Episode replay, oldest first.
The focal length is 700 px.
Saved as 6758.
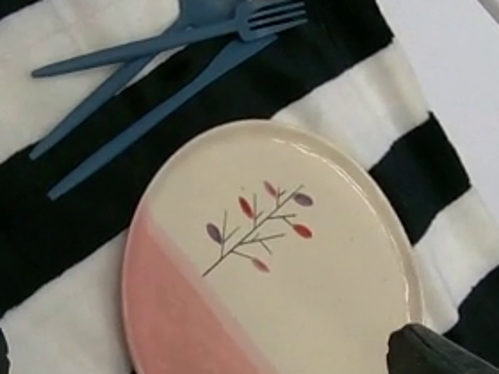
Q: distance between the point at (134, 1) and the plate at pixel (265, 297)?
Close to 178 mm.
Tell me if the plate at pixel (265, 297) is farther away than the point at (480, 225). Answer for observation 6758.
No
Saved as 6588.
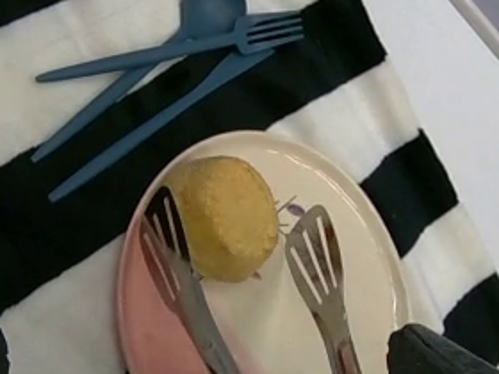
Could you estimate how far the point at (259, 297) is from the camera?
Estimated at 398 mm.
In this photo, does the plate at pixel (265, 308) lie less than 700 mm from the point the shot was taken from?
Yes
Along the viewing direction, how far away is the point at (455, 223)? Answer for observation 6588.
514 mm.
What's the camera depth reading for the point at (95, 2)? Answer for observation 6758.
That's 376 mm.
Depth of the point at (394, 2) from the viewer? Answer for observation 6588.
It's roughly 564 mm from the lens.
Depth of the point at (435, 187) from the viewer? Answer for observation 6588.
About 510 mm from the camera.
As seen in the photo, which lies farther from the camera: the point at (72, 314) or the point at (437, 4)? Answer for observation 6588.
The point at (437, 4), I'd say.
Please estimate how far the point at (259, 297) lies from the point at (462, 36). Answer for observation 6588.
roughly 332 mm
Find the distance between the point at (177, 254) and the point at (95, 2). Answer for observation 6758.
About 139 mm.
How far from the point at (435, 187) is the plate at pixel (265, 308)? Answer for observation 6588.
Just about 182 mm.
